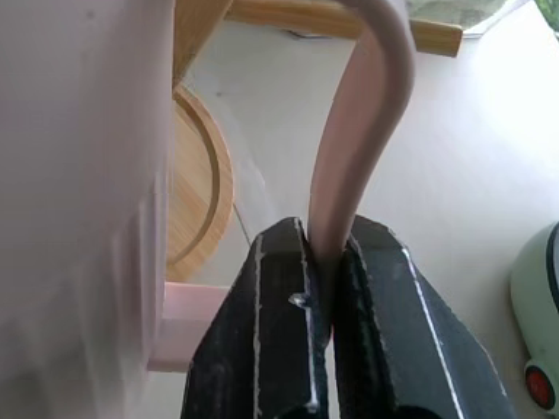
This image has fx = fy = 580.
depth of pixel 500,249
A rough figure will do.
roughly 16in
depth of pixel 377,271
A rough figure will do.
roughly 3in
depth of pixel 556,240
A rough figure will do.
roughly 13in
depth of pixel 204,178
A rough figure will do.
roughly 11in
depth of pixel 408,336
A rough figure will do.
roughly 3in
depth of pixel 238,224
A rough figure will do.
roughly 12in
